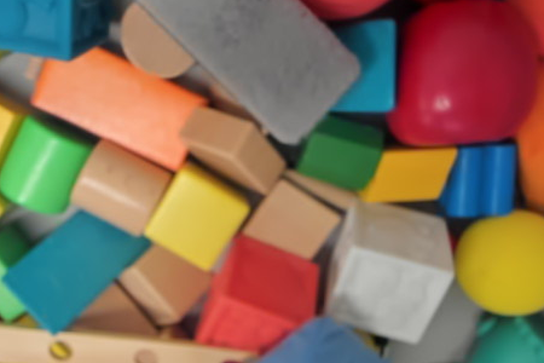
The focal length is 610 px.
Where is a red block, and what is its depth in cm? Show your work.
Position in the image: (265, 286)
Edge pixels: (248, 349), (279, 248)
Size in the image = √((279 − 248)² + (349 − 248)²) = 106 px
Actual size ≈ 6.3 cm
Depth = focal length × actual size / size in the image = 610 × 6.3 / 106 = 36.3 cm
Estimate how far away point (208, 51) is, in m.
0.288
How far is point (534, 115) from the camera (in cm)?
33.4
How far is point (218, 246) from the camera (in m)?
0.349
